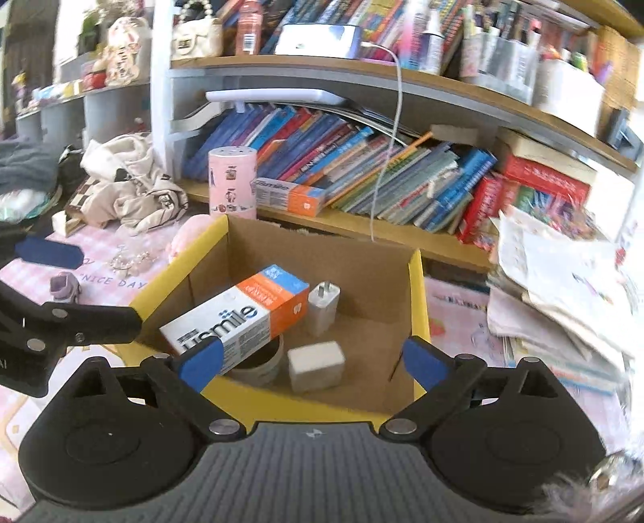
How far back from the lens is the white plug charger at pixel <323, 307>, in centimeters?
The camera sees the white plug charger at pixel <323, 307> at a depth of 34.1 centimeters.
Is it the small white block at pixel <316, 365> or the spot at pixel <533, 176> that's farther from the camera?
Between the small white block at pixel <316, 365> and the spot at pixel <533, 176>, the object deeper in the scene is the spot at pixel <533, 176>.
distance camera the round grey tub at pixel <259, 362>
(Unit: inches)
From the viewpoint of this photo, the round grey tub at pixel <259, 362> is 11.5 inches away.
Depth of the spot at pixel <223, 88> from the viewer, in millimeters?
From the viewpoint of this photo, the spot at pixel <223, 88> is 716 millimeters away.
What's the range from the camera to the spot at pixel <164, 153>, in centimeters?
The camera sees the spot at pixel <164, 153> at a depth of 55.7 centimeters.
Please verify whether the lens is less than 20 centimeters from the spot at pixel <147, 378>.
Yes
